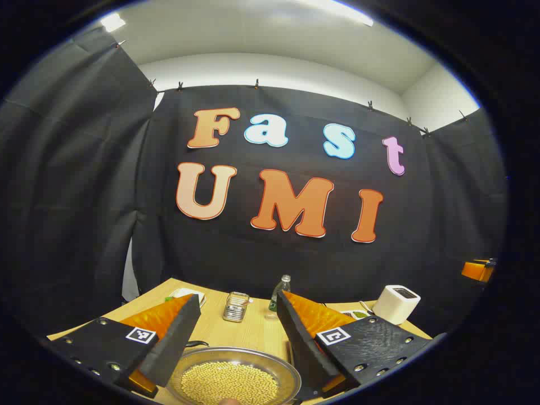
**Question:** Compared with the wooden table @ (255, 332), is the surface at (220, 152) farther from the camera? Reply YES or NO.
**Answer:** YES

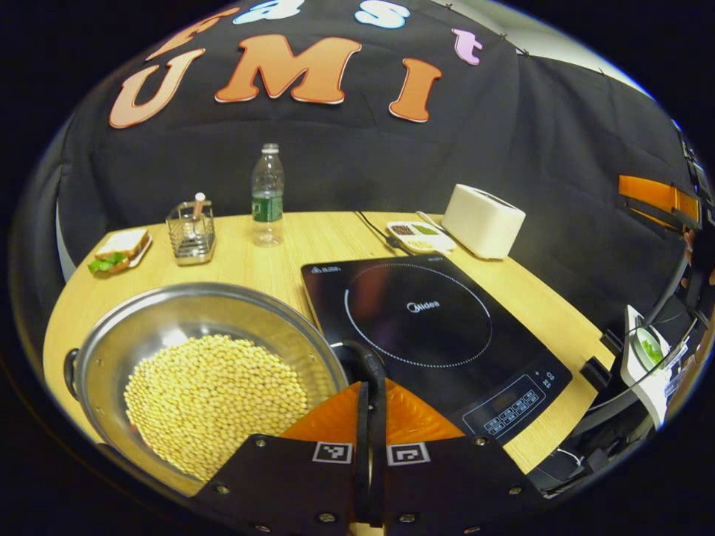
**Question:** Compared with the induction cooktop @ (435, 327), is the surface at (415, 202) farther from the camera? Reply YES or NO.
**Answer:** YES

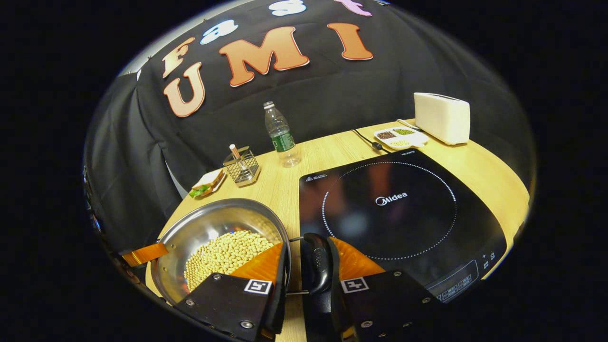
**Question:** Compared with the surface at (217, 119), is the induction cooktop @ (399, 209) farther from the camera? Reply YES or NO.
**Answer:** NO

